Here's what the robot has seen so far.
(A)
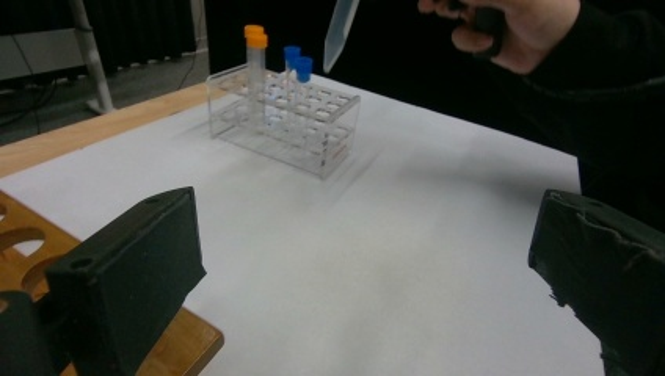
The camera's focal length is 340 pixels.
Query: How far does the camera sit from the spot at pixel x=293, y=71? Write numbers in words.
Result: thirty-six centimetres
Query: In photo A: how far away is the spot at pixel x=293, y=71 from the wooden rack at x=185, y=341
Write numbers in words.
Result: twenty-nine centimetres
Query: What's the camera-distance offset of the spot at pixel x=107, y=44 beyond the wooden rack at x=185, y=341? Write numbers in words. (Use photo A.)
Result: one hundred eighty-seven centimetres
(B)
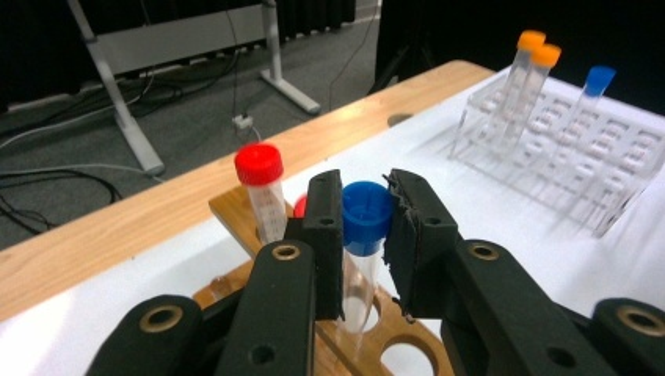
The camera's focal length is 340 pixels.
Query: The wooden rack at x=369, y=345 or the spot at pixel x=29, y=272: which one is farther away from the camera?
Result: the spot at pixel x=29, y=272
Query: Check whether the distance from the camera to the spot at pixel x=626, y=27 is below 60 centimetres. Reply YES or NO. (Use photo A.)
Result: YES
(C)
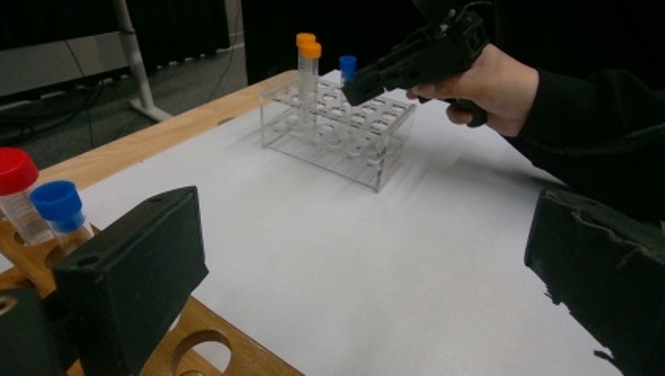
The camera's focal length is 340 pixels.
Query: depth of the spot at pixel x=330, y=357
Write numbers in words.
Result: twenty-two centimetres
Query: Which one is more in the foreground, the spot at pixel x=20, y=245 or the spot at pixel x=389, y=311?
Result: the spot at pixel x=20, y=245
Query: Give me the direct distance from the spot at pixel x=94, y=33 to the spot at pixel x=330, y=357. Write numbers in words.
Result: two hundred twenty-three centimetres
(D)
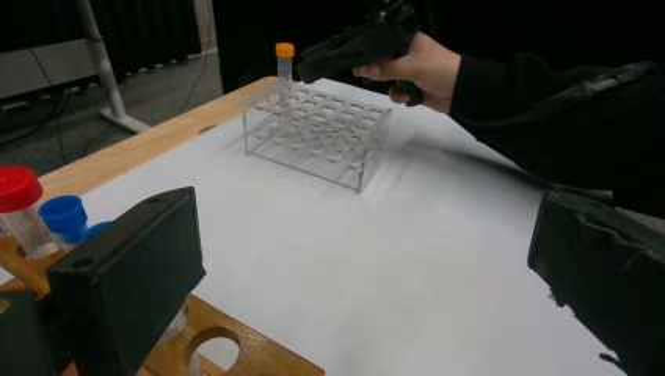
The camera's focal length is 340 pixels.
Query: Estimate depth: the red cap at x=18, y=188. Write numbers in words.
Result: fifteen centimetres
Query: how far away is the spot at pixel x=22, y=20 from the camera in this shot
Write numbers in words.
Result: one hundred fifty-eight centimetres
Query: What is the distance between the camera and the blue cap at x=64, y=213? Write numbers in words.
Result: fifteen centimetres
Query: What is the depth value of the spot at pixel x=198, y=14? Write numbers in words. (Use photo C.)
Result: two hundred twenty-six centimetres
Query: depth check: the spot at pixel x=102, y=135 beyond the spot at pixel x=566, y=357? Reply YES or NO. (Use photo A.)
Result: YES
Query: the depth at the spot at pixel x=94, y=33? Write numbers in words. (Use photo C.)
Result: one hundred eighty centimetres
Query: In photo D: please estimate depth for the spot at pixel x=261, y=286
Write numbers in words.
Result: twenty-seven centimetres
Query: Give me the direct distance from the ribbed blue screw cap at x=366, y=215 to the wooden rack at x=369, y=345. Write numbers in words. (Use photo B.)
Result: seven centimetres
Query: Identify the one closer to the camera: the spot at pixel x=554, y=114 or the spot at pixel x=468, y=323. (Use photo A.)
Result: the spot at pixel x=468, y=323
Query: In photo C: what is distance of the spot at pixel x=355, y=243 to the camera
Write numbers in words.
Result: thirty centimetres
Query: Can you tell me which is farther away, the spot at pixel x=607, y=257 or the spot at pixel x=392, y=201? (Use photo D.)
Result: the spot at pixel x=392, y=201
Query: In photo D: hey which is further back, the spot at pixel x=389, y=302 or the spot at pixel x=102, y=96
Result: the spot at pixel x=102, y=96
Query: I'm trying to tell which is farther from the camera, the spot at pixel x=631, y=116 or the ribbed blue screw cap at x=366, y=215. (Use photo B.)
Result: the spot at pixel x=631, y=116
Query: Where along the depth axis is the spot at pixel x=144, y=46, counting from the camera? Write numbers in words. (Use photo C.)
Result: two hundred six centimetres
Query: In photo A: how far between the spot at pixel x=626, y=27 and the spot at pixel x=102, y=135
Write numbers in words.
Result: fifty-five centimetres
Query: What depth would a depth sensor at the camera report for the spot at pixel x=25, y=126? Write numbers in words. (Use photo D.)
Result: one hundred fifty-nine centimetres
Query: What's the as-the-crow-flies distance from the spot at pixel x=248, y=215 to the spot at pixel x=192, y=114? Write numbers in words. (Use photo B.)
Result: one hundred fifty-eight centimetres
